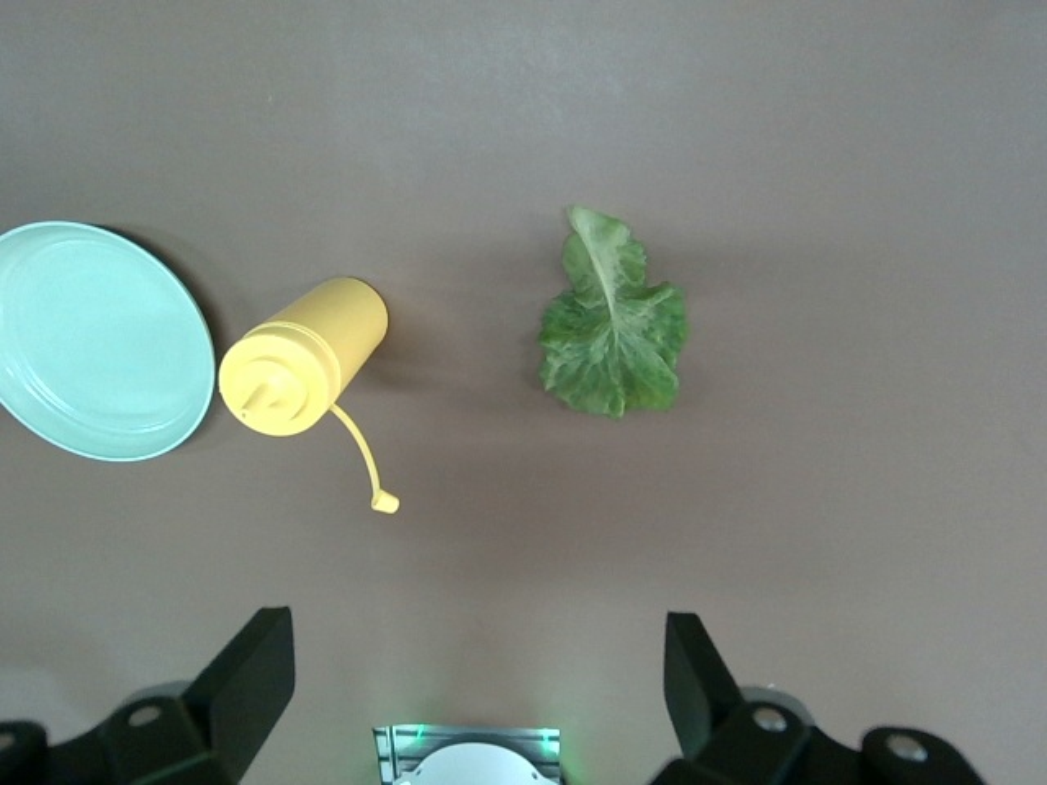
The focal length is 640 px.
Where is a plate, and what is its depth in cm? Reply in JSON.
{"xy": [107, 352], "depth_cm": 52.1}
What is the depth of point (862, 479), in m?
0.544
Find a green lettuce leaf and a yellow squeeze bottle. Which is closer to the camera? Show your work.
Green lettuce leaf: pixel (612, 336), depth ≈ 48.6 cm
Yellow squeeze bottle: pixel (285, 375), depth ≈ 34.2 cm
Depths: 34.2 < 48.6
Closer to the camera: yellow squeeze bottle
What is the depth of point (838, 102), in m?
0.437
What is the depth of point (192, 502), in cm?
57.9
